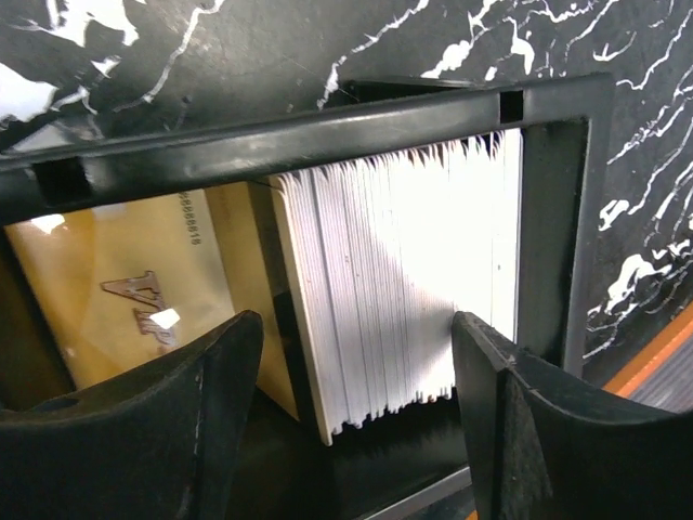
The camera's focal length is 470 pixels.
so is the gold card at (126, 294) left of the tool tip or what
a. Yes
b. No

a

How far should the end effector advance along its axis to be level with the gold card at (126, 294)?

6 millimetres.

